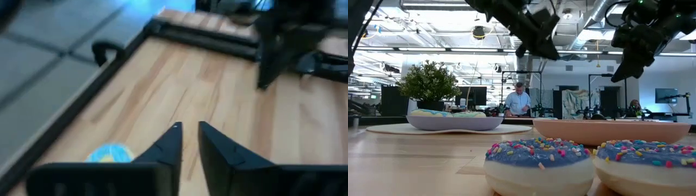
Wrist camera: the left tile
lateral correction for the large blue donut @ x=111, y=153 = Left.
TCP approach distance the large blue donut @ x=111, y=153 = 127 millimetres.
